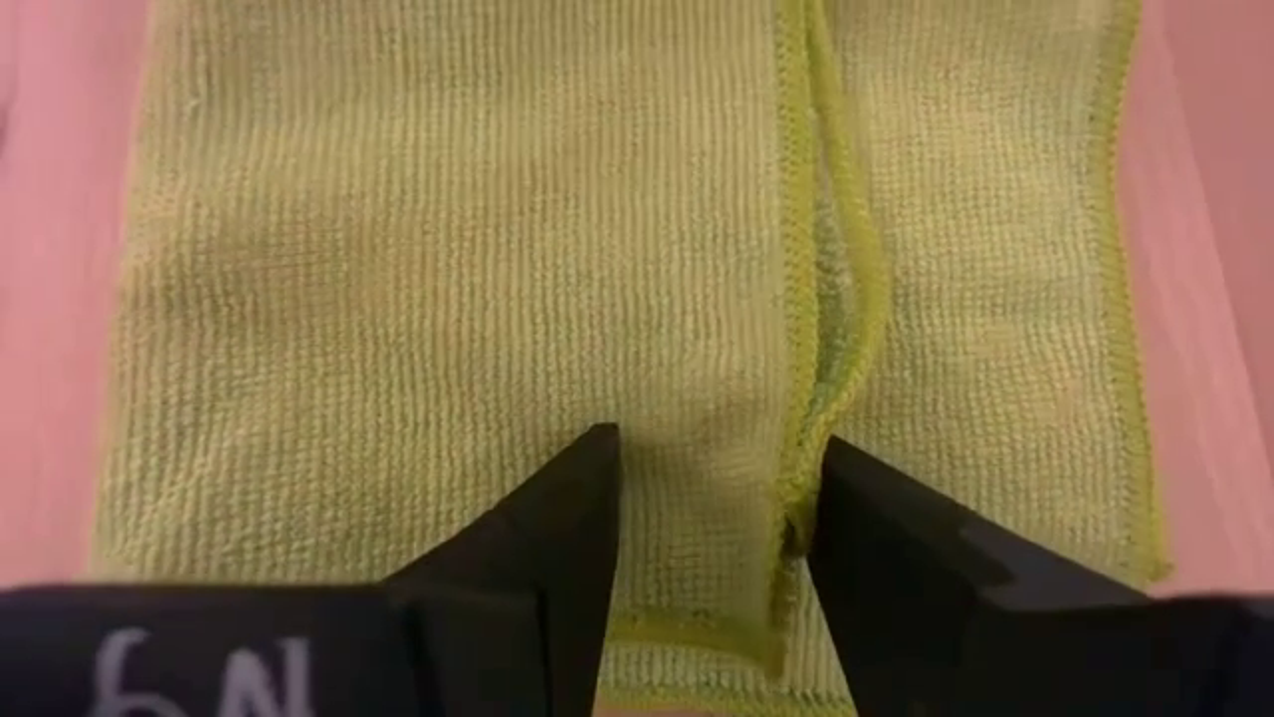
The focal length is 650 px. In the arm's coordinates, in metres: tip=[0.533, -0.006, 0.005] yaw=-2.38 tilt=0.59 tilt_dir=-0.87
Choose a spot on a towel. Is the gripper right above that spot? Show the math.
Towel: pixel (440, 261)
Spot straight below the gripper: (697, 471)
Offset right in the picture ≈ -0.048 m
Offset up in the picture ≈ 0.038 m
Picture right, in the arm's axes = (cos(yaw), sin(yaw)) = (cos(-2.38), sin(-2.38)) = (-0.724, -0.690)
Picture up, in the arm's axes = (-sin(yaw), cos(yaw)) = (0.690, -0.724)
Move = offset right × picture right + offset up × picture up = -0.048 × (-0.724, -0.690) + 0.038 × (0.690, -0.724) = (0.061, 0.006) m
Target = tip + move = (0.533, -0.006) + (0.061, 0.006) = (0.594, 0.000) m
Distance to move = √(0.061² + 0.006²) = 0.061 m
Lined up (within 0.02 m)? 0.061 ≥ 0.02, so no
